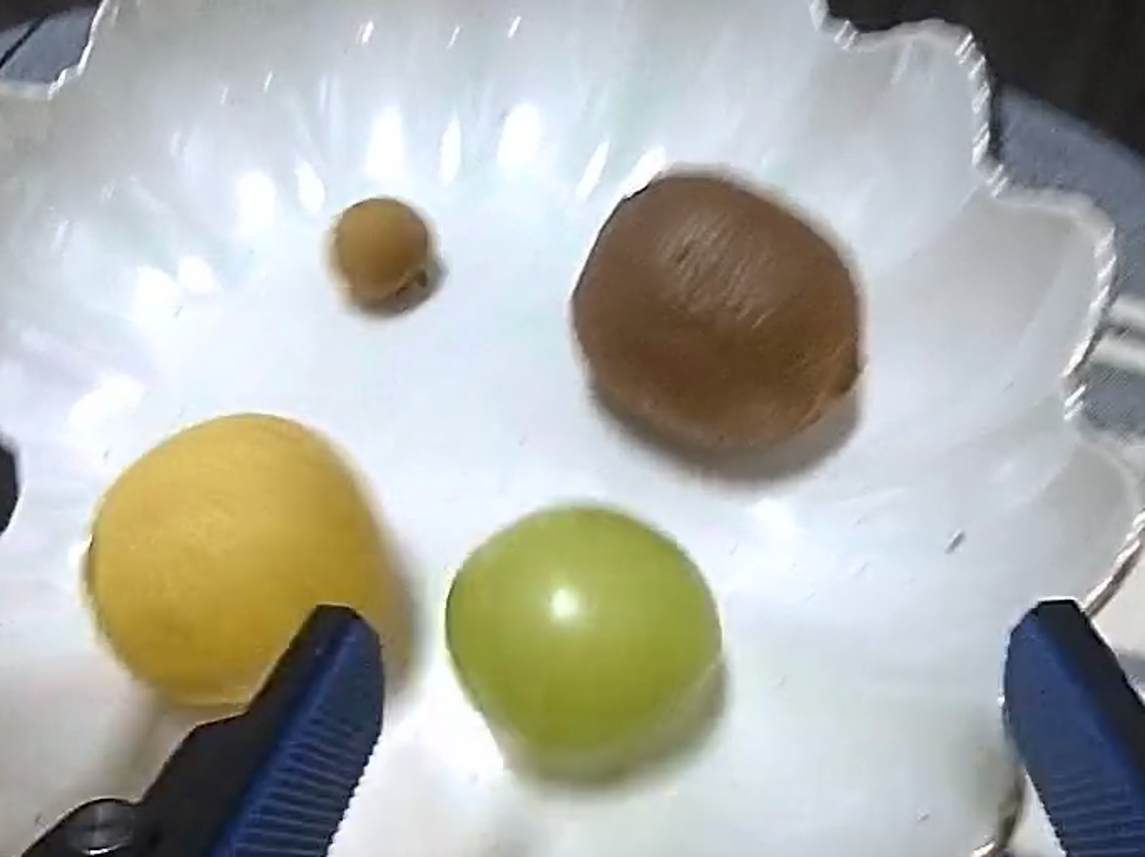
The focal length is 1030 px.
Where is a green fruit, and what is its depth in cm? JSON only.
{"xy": [579, 620], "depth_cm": 16.2}
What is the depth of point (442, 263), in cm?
26.5
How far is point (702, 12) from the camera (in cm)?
26.2
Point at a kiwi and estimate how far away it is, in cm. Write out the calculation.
Location: (719, 318)
Opposite edges: (589, 252), (855, 385)
Apparent size = sqrt((855 - 589)^2 + (385 - 252)^2) = 297 px
True size ≈ 6.2 cm
Depth = focal length * true size / apparent size = 1030 * 6.2 / 297 = 21.5 cm
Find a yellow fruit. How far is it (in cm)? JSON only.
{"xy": [244, 522], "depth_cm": 16.1}
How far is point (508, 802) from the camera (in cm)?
18.2
